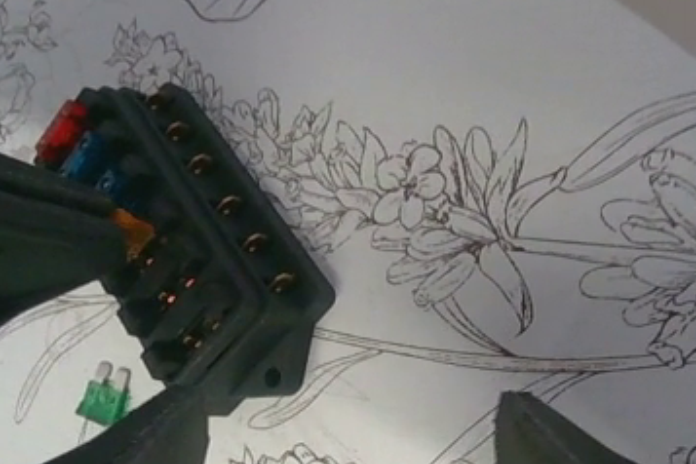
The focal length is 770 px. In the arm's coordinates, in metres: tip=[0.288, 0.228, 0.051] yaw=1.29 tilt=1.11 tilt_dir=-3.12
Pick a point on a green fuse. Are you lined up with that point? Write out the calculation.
Green fuse: at (106, 402)
Spot straight below the gripper: (435, 412)
Offset right in the image: about -0.117 m
Offset up in the image: about 0.005 m
Image right, in the arm's axes = (cos(yaw), sin(yaw)) = (cos(1.29), sin(1.29)) = (0.277, 0.961)
Image up, in the arm's axes = (-sin(yaw), cos(yaw)) = (-0.961, 0.277)
Move = offset right * image right + offset up * image up = -0.117 * (0.277, 0.961) + 0.005 * (-0.961, 0.277) = (-0.037, -0.111) m
Target = tip + move = (0.288, 0.228) + (-0.037, -0.111) = (0.251, 0.117) m
Length of the move = sqrt((-0.037)^2 + (-0.111)^2) = 0.117 m
Lined up (within 0.02 m)? 0.117 >= 0.02, so no
